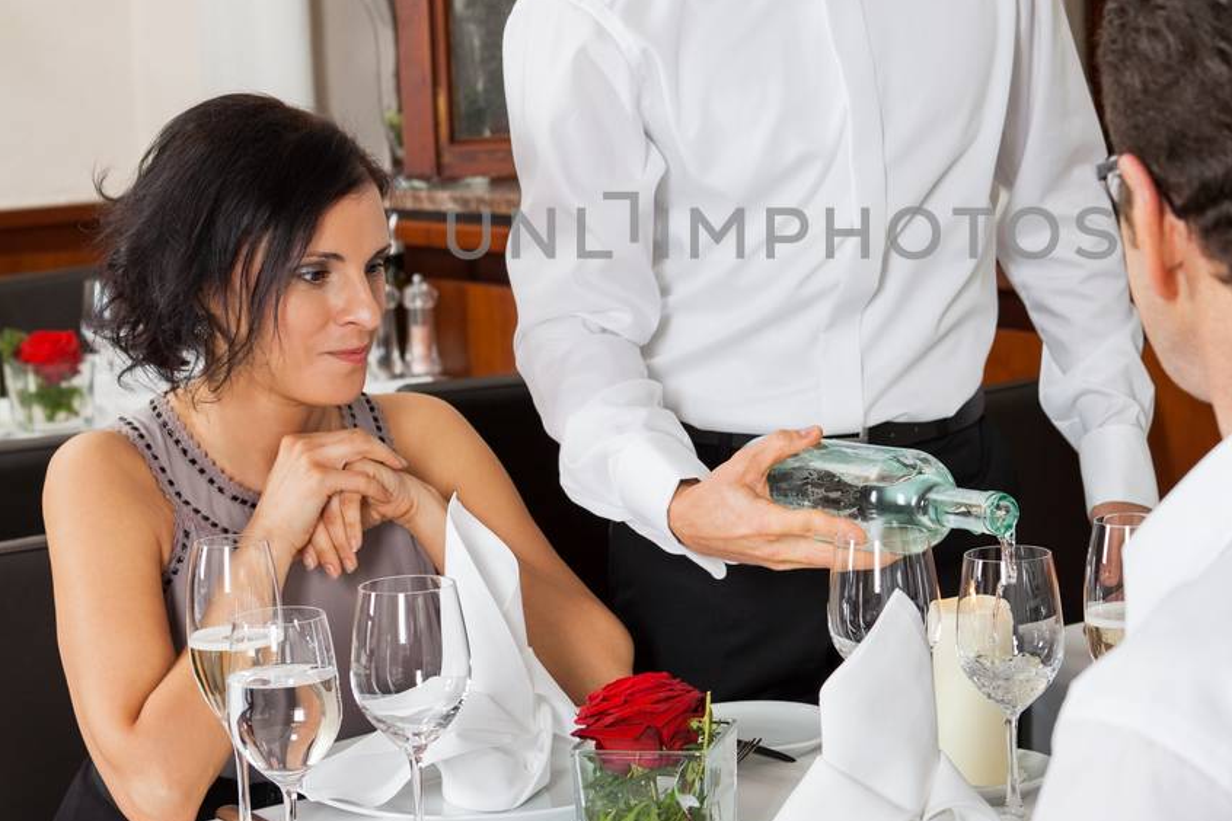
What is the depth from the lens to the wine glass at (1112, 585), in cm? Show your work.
Edge pixels: (1120, 512), (1093, 660)
Actual size across the view ≈ 10.6 cm
Apparent size = √((1120 − 1093)² + (660 − 512)²) = 150 px
Focal length ≈ 2450 px
Depth = focal length × actual size ÷ apparent size = 2450 × 10.6 ÷ 150 = 173.1 cm
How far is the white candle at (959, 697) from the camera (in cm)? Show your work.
Edge pixels: (959, 602), (977, 791)
Actual size across the view ≈ 13.7 cm
Apparent size = √((977 − 959)² + (791 − 602)²) = 190 px
Depth = focal length × actual size ÷ apparent size = 2450 × 13.7 ÷ 190 = 176.7 cm
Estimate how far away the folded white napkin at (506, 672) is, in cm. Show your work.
Edge pixels: (463, 507), (316, 802)
Actual size across the view ≈ 24.5 cm
Apparent size = √((463 − 316)² + (802 − 507)²) = 330 px
Depth = focal length × actual size ÷ apparent size = 2450 × 24.5 ÷ 330 = 181.9 cm
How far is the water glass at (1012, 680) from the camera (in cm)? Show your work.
Edge pixels: (1008, 540), (1008, 814)
Actual size across the view ≈ 18.9 cm
Apparent size = 814 − 540 = 274 px
Depth = focal length × actual size ÷ apparent size = 2450 × 18.9 ÷ 274 = 169.0 cm
